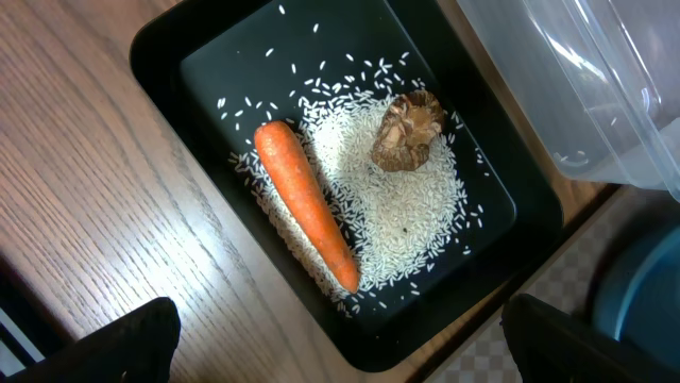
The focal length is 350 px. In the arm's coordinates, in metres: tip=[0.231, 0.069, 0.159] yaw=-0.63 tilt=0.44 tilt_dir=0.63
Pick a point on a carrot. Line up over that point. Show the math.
Carrot: at (279, 148)
Where the gripper would land: (310, 232)
Gap right in the picture: about -0.021 m
Gap up in the picture: about 0.056 m
Picture right, in the arm's axes = (cos(yaw), sin(yaw)) = (cos(-0.63), sin(-0.63)) = (0.808, -0.589)
Picture up, in the arm's axes = (-sin(yaw), cos(yaw)) = (0.589, 0.808)
Move = gap right * picture right + gap up * picture up = -0.021 * (0.808, -0.589) + 0.056 * (0.589, 0.808) = (0.016, 0.058) m
Target = tip + move = (0.231, 0.069) + (0.016, 0.058) = (0.247, 0.127) m
Distance to move = sqrt(0.016^2 + 0.058^2) = 0.060 m
Lined up already (within 0.02 m)? 0.060 >= 0.02, so no
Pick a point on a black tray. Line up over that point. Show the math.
Black tray: at (199, 62)
Where the gripper would land: (310, 232)
Gap right in the picture: about -0.079 m
Gap up in the picture: about 0.119 m
Picture right, in the arm's axes = (cos(yaw), sin(yaw)) = (cos(-0.63), sin(-0.63)) = (0.808, -0.589)
Picture up, in the arm's axes = (-sin(yaw), cos(yaw)) = (0.589, 0.808)
Move = gap right * picture right + gap up * picture up = -0.079 * (0.808, -0.589) + 0.119 * (0.589, 0.808) = (0.006, 0.143) m
Target = tip + move = (0.231, 0.069) + (0.006, 0.143) = (0.237, 0.212) m
Distance to move = sqrt(0.006^2 + 0.143^2) = 0.143 m
Lined up already (within 0.02 m)? 0.143 >= 0.02, so no
